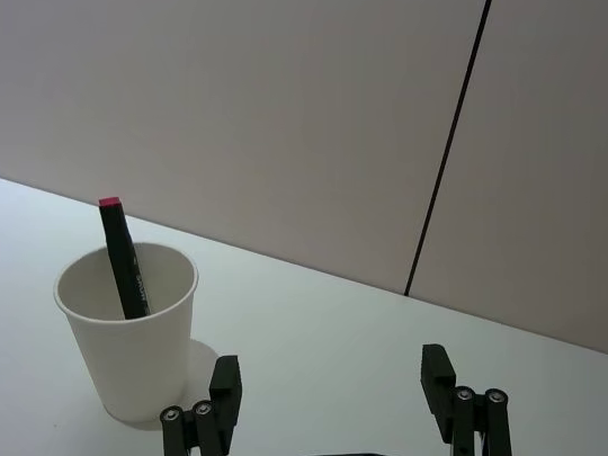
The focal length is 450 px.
- I need to know which is nearer the camera, the surface at (348, 401) or the surface at (366, 228). Answer in a sentence.
- The surface at (348, 401) is closer to the camera.
- I need to know which is nearer the camera, the surface at (332, 204) or the surface at (498, 149). Answer in a sentence.
- The surface at (498, 149) is closer to the camera.
- I need to know which is nearer the camera, the surface at (462, 381) or the surface at (268, 153). Answer in a sentence.
- The surface at (462, 381) is closer to the camera.
- Please give distance of the surface at (332, 204) from the surface at (243, 446). Give it in metres. Tell me briefly.
- approx 0.25 metres
- How far is the surface at (462, 381) located from the surface at (498, 149) (metres)? Answer in a sentence.
- They're about 0.21 metres apart.
- What's the range from the camera to the surface at (243, 446) (metres)? Answer in a sentence.
- I'd say 0.33 metres.
